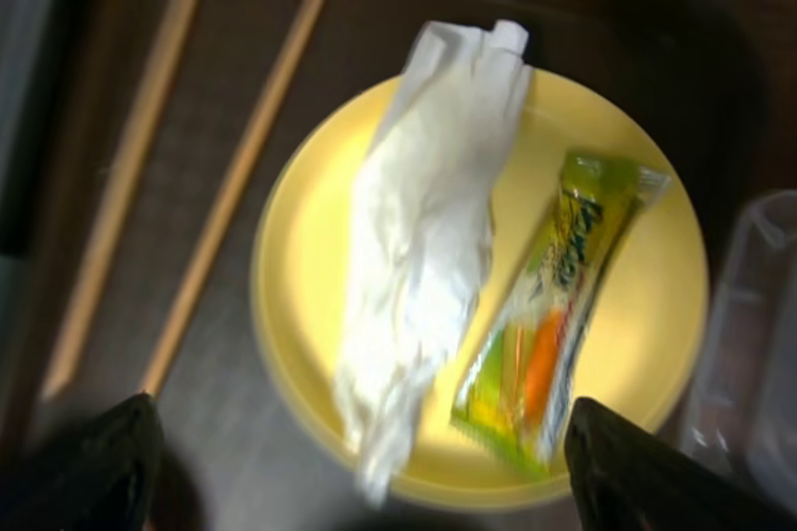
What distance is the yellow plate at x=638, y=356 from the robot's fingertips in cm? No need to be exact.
16
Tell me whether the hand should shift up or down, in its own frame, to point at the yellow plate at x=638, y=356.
down
